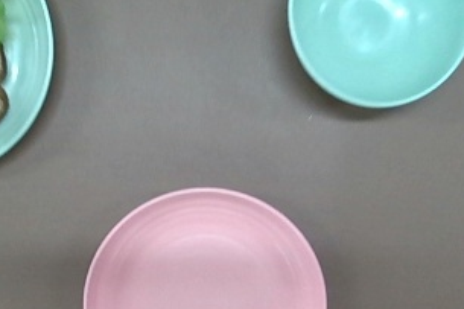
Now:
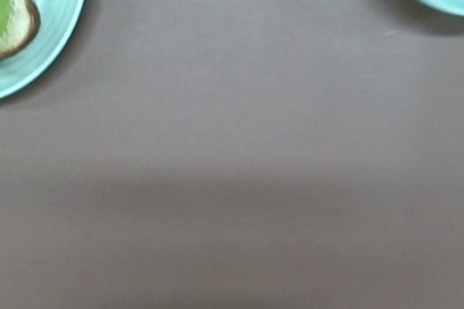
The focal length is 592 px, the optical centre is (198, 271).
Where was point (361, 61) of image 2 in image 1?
[286, 141]
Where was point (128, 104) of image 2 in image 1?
[85, 176]
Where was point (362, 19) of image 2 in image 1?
[286, 106]
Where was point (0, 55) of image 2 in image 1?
out of view
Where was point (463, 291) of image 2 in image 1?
out of view
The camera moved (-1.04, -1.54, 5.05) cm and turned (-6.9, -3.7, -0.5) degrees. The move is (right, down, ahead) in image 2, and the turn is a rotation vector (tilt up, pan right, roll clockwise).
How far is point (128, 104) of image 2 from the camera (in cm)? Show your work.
Match in image 1: (85, 176)
Lens distortion: small
With the camera's turn undone = (85, 176) rotated by (6.9, 3.7, 0.5) degrees = (123, 102)
Disparity in x = 123 - 128 = -5 px, too small to triangulate
Estimated depth ≈ 42.8 cm
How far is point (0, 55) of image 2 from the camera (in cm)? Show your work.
Match in image 1: out of view, so can't triangulate
Estimated depth ≈ 40.6 cm
